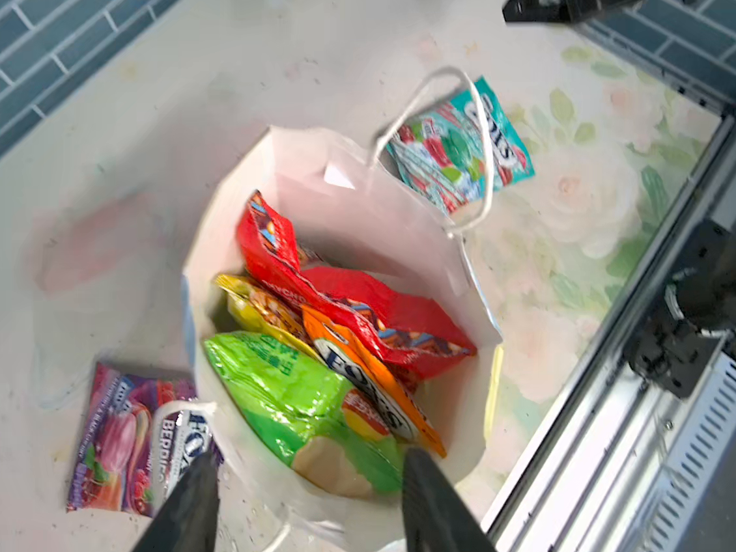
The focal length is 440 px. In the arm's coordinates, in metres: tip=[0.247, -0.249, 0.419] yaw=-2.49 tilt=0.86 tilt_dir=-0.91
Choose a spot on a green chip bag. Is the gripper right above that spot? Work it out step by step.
Green chip bag: at (294, 400)
Spot straight below the gripper: (307, 430)
Offset right in the picture ≈ -0.010 m
Offset up in the picture ≈ 0.019 m
Picture right, in the arm's axes = (cos(yaw), sin(yaw)) = (cos(-2.49), sin(-2.49)) = (-0.795, -0.606)
Picture up, in the arm's axes = (-sin(yaw), cos(yaw)) = (0.606, -0.795)
Move = offset right × picture right + offset up × picture up = -0.010 × (-0.795, -0.606) + 0.019 × (0.606, -0.795) = (0.019, -0.009) m
Target = tip + move = (0.247, -0.249) + (0.019, -0.009) = (0.266, -0.258) m
Distance to move = √(0.019² + (-0.009)²) = 0.021 m
Lined up (within 0.02 m)? 0.021 ≥ 0.02, so no
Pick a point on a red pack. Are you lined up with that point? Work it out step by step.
Red pack: at (349, 290)
Spot straight below the gripper: (307, 430)
Offset right in the picture ≈ 0.033 m
Offset up in the picture ≈ 0.091 m
Picture right, in the arm's axes = (cos(yaw), sin(yaw)) = (cos(-2.49), sin(-2.49)) = (-0.795, -0.606)
Picture up, in the arm's axes = (-sin(yaw), cos(yaw)) = (0.606, -0.795)
Move = offset right × picture right + offset up × picture up = 0.033 × (-0.795, -0.606) + 0.091 × (0.606, -0.795) = (0.029, -0.092) m
Target = tip + move = (0.247, -0.249) + (0.029, -0.092) = (0.276, -0.341) m
Distance to move = √(0.029² + (-0.092)²) = 0.096 m
Lined up (within 0.02 m)? 0.096 ≥ 0.02, so no
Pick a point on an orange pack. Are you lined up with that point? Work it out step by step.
Orange pack: at (368, 378)
Spot straight below the gripper: (307, 430)
Offset right in the picture ≈ 0.044 m
Offset up in the picture ≈ 0.032 m
Picture right, in the arm's axes = (cos(yaw), sin(yaw)) = (cos(-2.49), sin(-2.49)) = (-0.795, -0.606)
Picture up, in the arm's axes = (-sin(yaw), cos(yaw)) = (0.606, -0.795)
Move = offset right × picture right + offset up × picture up = 0.044 × (-0.795, -0.606) + 0.032 × (0.606, -0.795) = (-0.016, -0.052) m
Target = tip + move = (0.247, -0.249) + (-0.016, -0.052) = (0.231, -0.301) m
Distance to move = √((-0.016)² + (-0.052)²) = 0.054 m
Lined up (within 0.02 m)? 0.054 ≥ 0.02, so no
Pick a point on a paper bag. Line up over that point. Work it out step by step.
Paper bag: at (349, 196)
Spot straight below the gripper: (307, 430)
Offset right in the picture ≈ 0.033 m
Offset up in the picture ≈ 0.156 m
Picture right, in the arm's axes = (cos(yaw), sin(yaw)) = (cos(-2.49), sin(-2.49)) = (-0.795, -0.606)
Picture up, in the arm's axes = (-sin(yaw), cos(yaw)) = (0.606, -0.795)
Move = offset right × picture right + offset up × picture up = 0.033 × (-0.795, -0.606) + 0.156 × (0.606, -0.795) = (0.068, -0.144) m
Target = tip + move = (0.247, -0.249) + (0.068, -0.144) = (0.315, -0.393) m
Distance to move = √(0.068² + (-0.144)²) = 0.159 m
Already lined up (within 0.02 m)? 0.159 ≥ 0.02, so no
